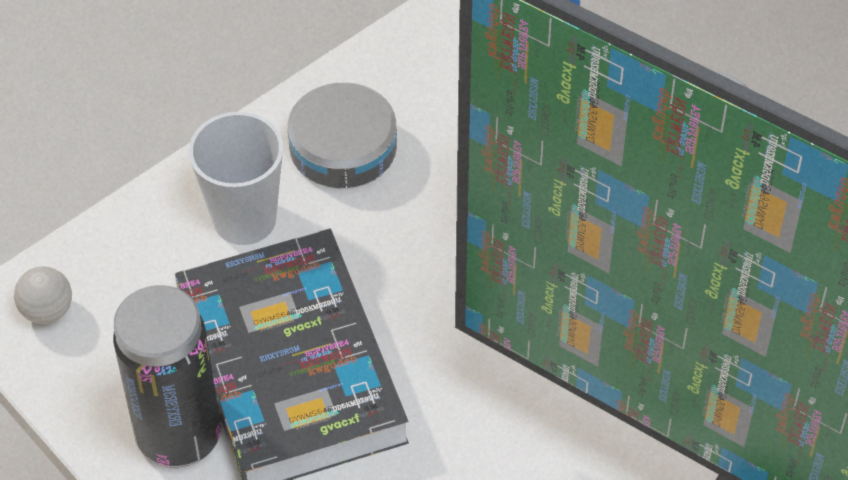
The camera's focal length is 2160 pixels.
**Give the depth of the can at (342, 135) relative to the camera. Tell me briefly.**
Relative to the camera, the can at (342, 135) sits at a depth of 1.67 meters.

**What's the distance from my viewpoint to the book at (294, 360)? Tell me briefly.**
Looking through the camera, the book at (294, 360) is about 1.55 meters away.

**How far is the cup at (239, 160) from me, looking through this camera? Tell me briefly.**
The cup at (239, 160) is at a depth of 1.65 meters.

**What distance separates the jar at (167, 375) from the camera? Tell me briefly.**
The jar at (167, 375) is at a depth of 1.43 meters.

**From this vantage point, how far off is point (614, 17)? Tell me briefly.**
From the lens, point (614, 17) is about 2.80 meters away.

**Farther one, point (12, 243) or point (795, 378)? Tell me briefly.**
Given point (12, 243) and point (795, 378), the farther one from the lens is point (12, 243).

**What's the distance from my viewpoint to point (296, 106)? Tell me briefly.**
Measured from the camera, point (296, 106) is 1.68 meters away.

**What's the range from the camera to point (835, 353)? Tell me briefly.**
The camera sees point (835, 353) at a depth of 1.25 meters.

